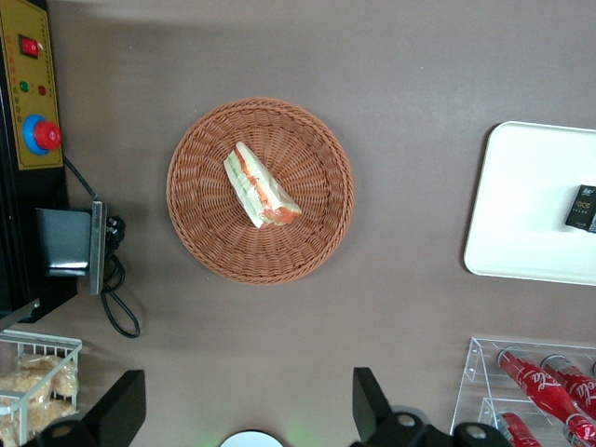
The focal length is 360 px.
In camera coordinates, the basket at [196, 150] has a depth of 57 centimetres.
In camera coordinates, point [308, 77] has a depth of 58 centimetres.
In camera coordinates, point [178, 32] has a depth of 56 centimetres.
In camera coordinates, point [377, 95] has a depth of 58 centimetres.
